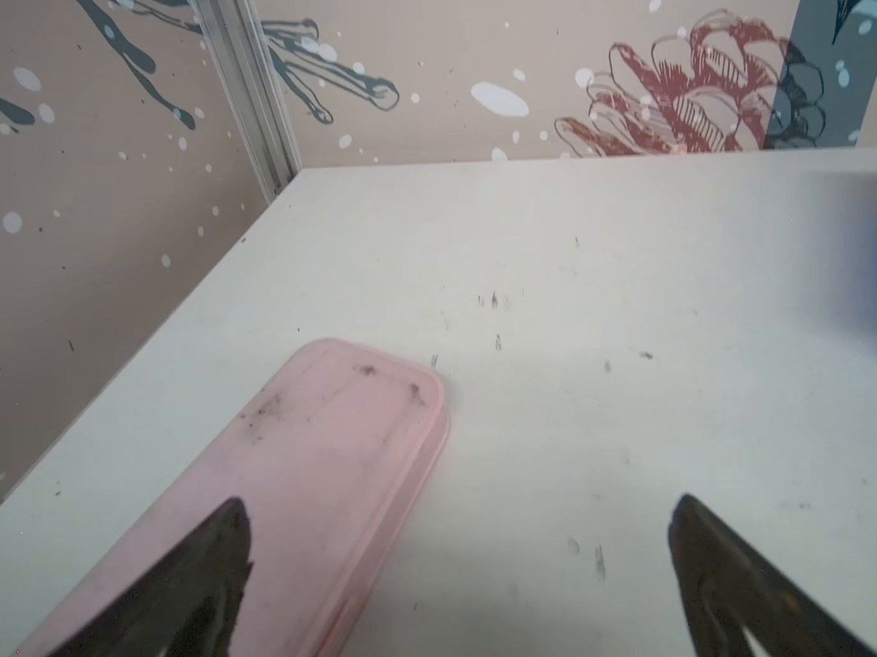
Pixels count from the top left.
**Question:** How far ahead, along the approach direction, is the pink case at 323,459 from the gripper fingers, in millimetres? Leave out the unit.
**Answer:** 62

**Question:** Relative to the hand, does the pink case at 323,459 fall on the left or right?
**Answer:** left

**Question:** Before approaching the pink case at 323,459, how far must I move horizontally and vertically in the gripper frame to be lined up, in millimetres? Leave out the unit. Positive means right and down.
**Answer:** (-55, 56)

